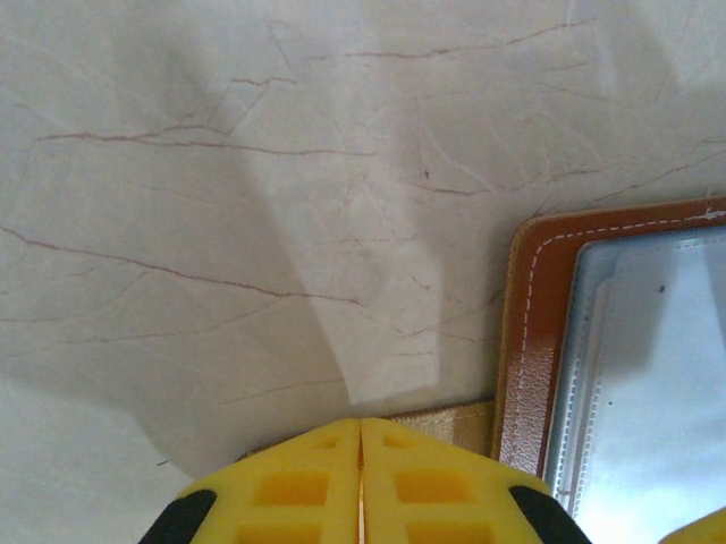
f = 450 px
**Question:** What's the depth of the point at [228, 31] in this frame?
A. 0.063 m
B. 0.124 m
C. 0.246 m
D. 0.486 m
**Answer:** A

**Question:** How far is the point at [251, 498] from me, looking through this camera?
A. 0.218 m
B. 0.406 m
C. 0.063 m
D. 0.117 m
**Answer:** C

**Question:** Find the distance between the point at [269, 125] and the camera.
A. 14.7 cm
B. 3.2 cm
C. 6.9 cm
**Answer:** C

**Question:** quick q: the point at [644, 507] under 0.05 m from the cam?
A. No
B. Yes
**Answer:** A

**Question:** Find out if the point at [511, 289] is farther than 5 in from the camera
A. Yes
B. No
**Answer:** B

